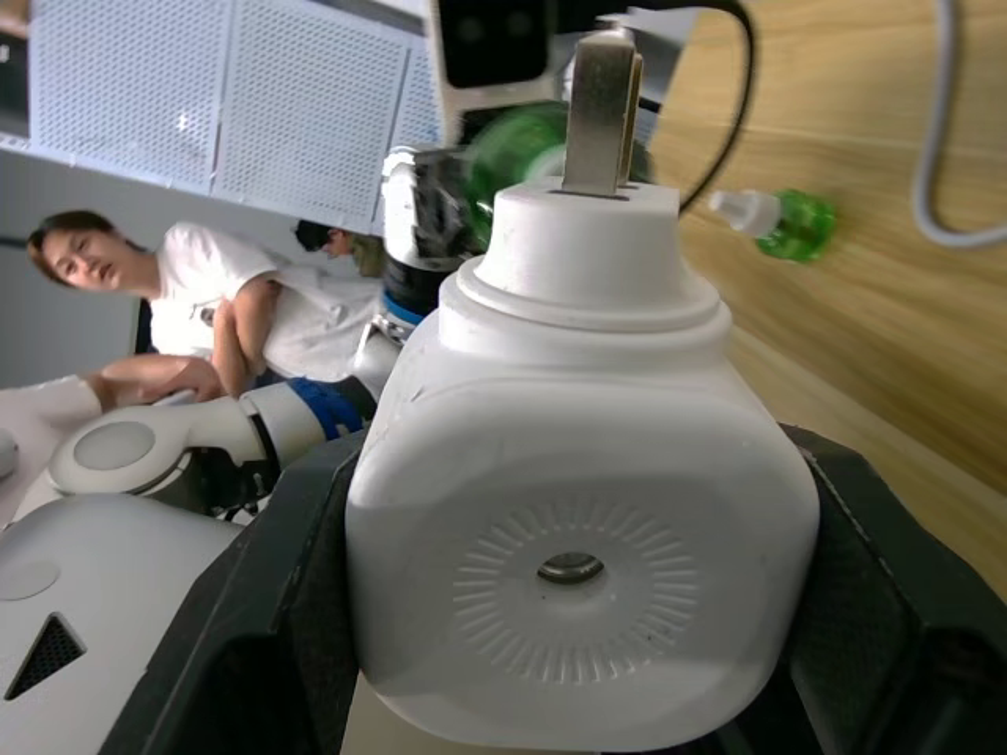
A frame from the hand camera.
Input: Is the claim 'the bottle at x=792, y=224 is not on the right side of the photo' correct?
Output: no
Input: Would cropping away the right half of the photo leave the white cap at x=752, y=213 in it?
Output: no
